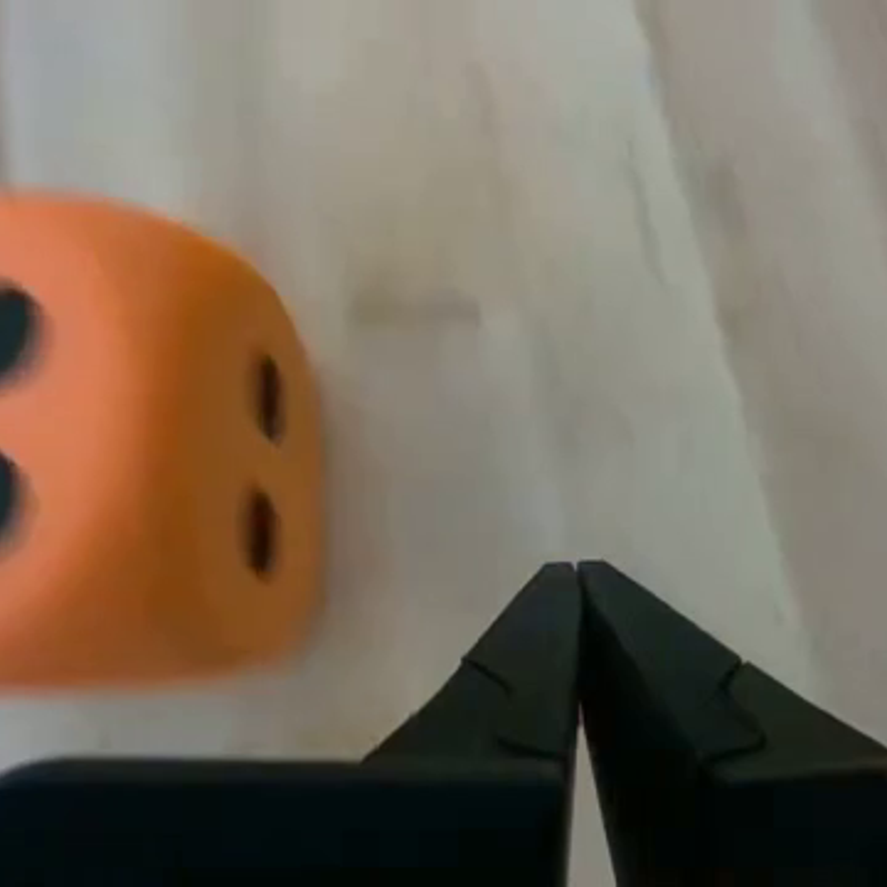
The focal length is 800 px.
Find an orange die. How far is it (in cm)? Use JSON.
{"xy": [18, 439], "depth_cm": 11.1}
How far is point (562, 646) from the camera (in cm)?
7.8
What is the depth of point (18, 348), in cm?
11.4
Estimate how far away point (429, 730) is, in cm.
6.2
